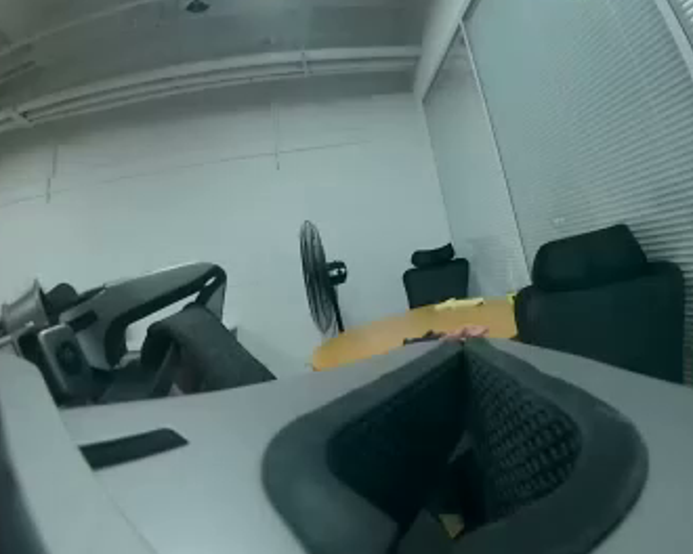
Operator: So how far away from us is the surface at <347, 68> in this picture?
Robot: Roughly 224.9 centimeters.
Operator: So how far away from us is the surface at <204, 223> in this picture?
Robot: Roughly 275.0 centimeters.
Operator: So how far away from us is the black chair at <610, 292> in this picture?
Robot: Roughly 70.8 centimeters.
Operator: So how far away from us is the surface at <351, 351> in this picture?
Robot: Roughly 134.5 centimeters.
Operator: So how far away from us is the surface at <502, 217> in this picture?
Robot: Roughly 150.0 centimeters.
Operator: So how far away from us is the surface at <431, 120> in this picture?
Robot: Roughly 225.4 centimeters.
